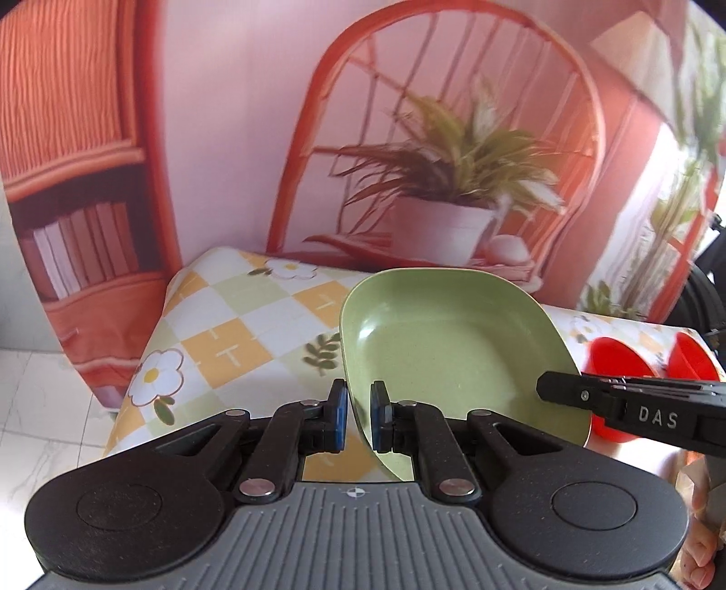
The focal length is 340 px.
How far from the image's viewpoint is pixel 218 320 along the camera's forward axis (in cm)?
27.6

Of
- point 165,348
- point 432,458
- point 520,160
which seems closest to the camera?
point 432,458

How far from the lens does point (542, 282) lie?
0.514m

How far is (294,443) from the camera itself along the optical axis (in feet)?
0.255

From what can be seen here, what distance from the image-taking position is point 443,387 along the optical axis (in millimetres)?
186

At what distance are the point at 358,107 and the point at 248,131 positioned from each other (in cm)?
10.7

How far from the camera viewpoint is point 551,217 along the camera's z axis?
1.401 feet

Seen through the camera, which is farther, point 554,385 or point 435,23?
point 435,23

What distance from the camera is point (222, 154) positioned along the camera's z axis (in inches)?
11.58

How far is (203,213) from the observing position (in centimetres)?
34.1

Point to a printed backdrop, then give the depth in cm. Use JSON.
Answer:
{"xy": [226, 113], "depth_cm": 26.3}

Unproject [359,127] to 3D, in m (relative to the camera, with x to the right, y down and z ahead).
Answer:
(0.003, -0.177, 0.302)

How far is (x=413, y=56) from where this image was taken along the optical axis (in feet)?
0.817

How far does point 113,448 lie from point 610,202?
67.2 cm

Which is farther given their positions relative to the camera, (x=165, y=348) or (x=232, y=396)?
(x=165, y=348)

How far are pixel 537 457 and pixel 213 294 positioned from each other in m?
0.298

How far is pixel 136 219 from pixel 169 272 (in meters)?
0.087

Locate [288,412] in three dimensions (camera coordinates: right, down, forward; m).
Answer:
(-0.020, 0.032, 0.097)
